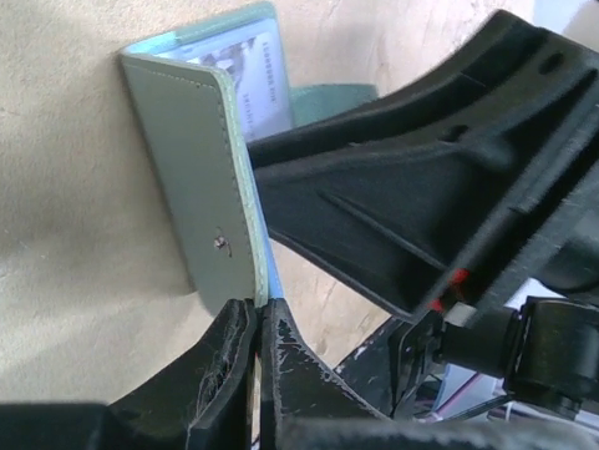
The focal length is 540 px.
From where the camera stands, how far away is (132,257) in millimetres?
193

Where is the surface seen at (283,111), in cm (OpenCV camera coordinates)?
(-0.8, -5.1, 24.0)

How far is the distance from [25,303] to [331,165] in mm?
104

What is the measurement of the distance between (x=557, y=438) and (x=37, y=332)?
168mm

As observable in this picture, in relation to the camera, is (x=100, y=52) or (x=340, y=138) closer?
(x=100, y=52)

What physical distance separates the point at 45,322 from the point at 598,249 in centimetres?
18.5

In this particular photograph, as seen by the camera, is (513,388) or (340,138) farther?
(513,388)

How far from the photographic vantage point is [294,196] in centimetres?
17.9

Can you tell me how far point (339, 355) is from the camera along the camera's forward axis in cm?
35.4

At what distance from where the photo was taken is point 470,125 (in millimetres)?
160

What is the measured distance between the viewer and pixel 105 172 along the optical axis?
17.7cm

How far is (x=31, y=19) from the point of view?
14.7cm

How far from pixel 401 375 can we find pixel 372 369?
0.138ft

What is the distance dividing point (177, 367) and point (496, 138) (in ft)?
0.379

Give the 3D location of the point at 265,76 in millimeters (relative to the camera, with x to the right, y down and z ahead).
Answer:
(-15, -63, 227)

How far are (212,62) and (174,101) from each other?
0.061 metres

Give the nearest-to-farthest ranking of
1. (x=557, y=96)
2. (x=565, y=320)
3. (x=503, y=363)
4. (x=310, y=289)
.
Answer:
1. (x=557, y=96)
2. (x=310, y=289)
3. (x=565, y=320)
4. (x=503, y=363)

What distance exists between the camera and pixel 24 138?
0.498 feet

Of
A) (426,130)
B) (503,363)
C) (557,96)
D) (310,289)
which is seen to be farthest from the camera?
(503,363)

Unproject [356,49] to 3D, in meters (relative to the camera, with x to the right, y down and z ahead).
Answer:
(0.032, -0.098, 0.298)

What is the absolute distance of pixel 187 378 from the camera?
0.285 ft

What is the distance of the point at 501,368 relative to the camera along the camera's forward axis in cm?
43.9

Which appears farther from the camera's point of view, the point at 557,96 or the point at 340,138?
the point at 340,138
